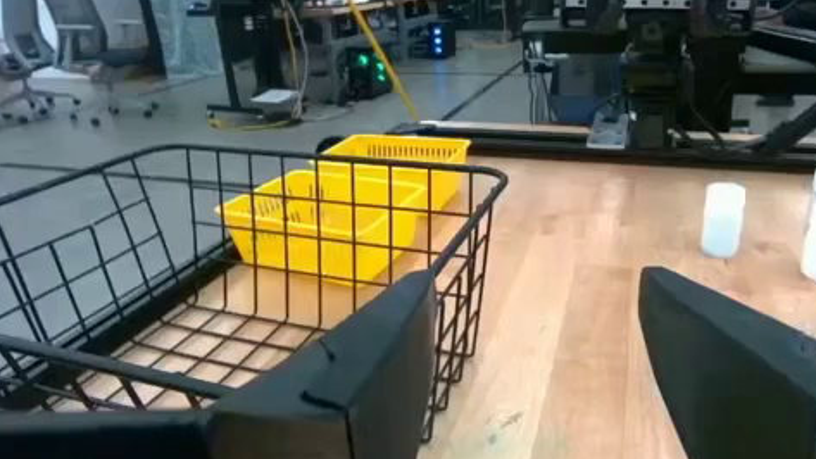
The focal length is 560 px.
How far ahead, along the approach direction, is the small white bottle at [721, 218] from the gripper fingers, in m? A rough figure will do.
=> About 0.36 m
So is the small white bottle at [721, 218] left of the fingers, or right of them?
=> Right
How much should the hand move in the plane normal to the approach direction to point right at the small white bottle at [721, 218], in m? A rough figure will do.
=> 0.20 m right, then 0.14 m down
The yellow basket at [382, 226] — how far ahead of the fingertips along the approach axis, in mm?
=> About 345 mm
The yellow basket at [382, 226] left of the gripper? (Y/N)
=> Y
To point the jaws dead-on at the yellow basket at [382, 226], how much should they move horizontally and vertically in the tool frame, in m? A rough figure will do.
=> 0.10 m left, then 0.14 m down
